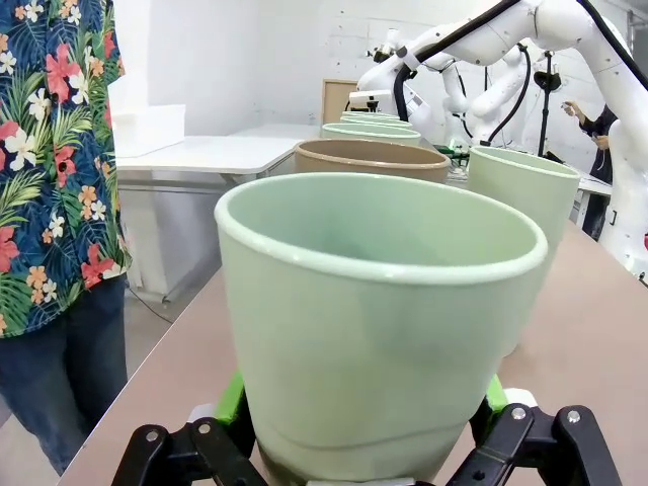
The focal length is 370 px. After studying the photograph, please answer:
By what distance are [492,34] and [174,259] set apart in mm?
1898

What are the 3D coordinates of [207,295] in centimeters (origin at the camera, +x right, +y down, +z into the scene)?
(-11.7, 4.6, 34.9)

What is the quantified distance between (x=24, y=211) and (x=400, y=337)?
466 millimetres

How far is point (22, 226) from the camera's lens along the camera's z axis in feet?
1.092

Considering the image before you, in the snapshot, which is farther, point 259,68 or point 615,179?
point 259,68

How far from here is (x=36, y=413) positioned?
408 millimetres

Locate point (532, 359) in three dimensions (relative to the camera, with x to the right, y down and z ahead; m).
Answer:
(0.182, 0.098, 0.278)

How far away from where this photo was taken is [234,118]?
2.660 m

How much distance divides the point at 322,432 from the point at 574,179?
0.226m

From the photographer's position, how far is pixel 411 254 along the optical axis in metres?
0.120

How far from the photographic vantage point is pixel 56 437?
449 mm

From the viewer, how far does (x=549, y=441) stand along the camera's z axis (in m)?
0.077

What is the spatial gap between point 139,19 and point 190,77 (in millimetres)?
563

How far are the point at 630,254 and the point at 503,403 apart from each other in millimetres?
831

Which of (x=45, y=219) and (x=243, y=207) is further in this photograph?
(x=45, y=219)

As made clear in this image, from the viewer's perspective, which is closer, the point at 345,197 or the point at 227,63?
the point at 345,197

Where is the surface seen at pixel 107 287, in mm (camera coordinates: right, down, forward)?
(-352, 62, 523)

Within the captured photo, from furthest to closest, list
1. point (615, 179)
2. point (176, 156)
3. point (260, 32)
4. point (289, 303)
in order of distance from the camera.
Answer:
point (260, 32), point (176, 156), point (615, 179), point (289, 303)

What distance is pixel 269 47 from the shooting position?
3040 mm

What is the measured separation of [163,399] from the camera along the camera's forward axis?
224 millimetres

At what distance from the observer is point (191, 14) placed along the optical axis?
5.763 ft

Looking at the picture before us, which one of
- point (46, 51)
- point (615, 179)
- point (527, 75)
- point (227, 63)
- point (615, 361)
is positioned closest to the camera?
point (615, 361)

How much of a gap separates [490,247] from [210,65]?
8.122 feet
